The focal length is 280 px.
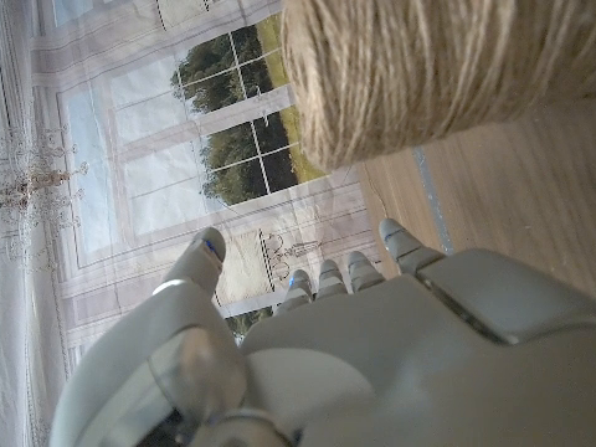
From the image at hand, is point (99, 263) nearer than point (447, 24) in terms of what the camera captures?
No

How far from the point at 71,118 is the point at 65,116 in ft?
0.06

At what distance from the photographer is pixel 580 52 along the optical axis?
0.09 meters

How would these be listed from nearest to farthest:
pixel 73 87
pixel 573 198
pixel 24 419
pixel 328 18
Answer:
pixel 328 18 < pixel 573 198 < pixel 24 419 < pixel 73 87

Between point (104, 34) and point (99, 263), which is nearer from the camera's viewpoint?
point (99, 263)

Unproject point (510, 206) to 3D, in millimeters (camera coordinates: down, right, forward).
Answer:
(-8, 120, 173)

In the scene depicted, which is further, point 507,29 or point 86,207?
point 86,207

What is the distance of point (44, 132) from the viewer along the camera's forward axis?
57.9cm

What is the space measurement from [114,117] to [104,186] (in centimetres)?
14.6

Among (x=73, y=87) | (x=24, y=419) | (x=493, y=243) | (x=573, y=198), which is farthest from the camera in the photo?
(x=73, y=87)

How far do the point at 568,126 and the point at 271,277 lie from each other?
434 mm

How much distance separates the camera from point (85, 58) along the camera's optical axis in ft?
1.99

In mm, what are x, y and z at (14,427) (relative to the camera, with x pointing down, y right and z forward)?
(375, -566, 483)

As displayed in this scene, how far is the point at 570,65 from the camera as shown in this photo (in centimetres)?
8.9

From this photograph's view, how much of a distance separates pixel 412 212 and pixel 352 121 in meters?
0.26

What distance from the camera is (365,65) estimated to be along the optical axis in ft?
0.26

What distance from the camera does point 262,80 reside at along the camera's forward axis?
570mm

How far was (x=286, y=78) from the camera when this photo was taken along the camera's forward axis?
1.864 ft

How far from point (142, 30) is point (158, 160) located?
0.29 m

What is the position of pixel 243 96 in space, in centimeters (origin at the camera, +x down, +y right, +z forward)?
(-24.1, -11.4, 56.7)

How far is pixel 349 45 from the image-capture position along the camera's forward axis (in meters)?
0.08

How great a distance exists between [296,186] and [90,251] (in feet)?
1.47

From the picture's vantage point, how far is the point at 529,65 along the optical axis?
8.6 cm
